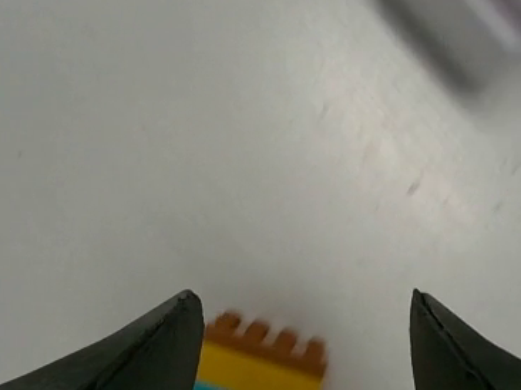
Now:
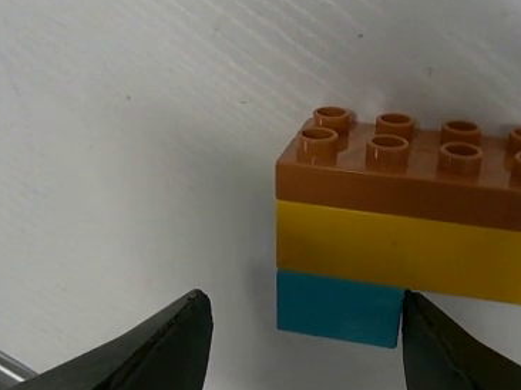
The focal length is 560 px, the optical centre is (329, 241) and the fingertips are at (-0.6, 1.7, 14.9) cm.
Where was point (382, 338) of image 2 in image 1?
out of view
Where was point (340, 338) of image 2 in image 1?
out of view
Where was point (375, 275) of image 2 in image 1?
[239, 389]
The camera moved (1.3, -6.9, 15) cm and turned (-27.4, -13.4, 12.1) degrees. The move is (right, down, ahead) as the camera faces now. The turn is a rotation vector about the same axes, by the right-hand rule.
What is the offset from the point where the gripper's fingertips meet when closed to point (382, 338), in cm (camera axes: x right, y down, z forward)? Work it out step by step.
In image 1: out of view, so can't triangulate
Depth ≈ 14.0 cm
Right of the camera = (x - centre x) · depth / focal length = (382 - 329) · 14.0 / 560 = 1.3 cm
Down from the camera = (y - centre y) · depth / focal length = (338 - 241) · 14.0 / 560 = 2.4 cm
From the fingertips = (right, down, depth) - fingertips = (1.3, 2.4, 14.0) - (-0.6, 1.7, 14.9) = (1.9, 0.7, -0.9) cm
Between the fingers? yes
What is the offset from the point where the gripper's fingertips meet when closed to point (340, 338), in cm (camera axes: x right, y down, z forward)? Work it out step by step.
In image 1: out of view, so can't triangulate
Depth ≈ 14.3 cm
Right of the camera = (x - centre x) · depth / focal length = (340 - 329) · 14.3 / 560 = 0.3 cm
Down from the camera = (y - centre y) · depth / focal length = (338 - 241) · 14.3 / 560 = 2.5 cm
From the fingertips = (right, down, depth) - fingertips = (0.3, 2.5, 14.3) - (-0.6, 1.7, 14.9) = (0.9, 0.8, -0.6) cm
Between the fingers? yes
